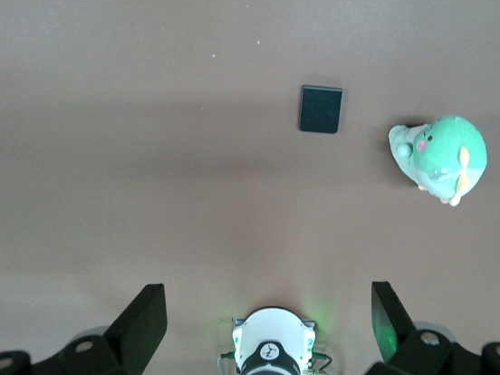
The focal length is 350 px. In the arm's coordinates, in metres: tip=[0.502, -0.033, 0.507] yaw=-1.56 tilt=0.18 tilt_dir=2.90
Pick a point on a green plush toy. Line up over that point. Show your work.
Green plush toy: at (442, 158)
Spot straight below the gripper: (295, 113)
Gap right in the image ≈ 0.212 m
Gap up in the image ≈ -0.037 m
Image right, in the arm's axes = (cos(yaw), sin(yaw)) = (cos(-1.56), sin(-1.56)) = (0.011, -1.000)
Image up, in the arm's axes = (-sin(yaw), cos(yaw)) = (1.000, 0.011)
Move = gap right × image right + gap up × image up = 0.212 × (0.011, -1.000) + (-0.037) × (1.000, 0.011) = (-0.035, -0.212) m
New position = tip + move = (0.502, -0.033) + (-0.035, -0.212) = (0.467, -0.245) m
Distance to move = √((-0.035)² + (-0.212)²) = 0.215 m
Lined up before the move (within 0.02 m)? 0.215 ≥ 0.02, so no
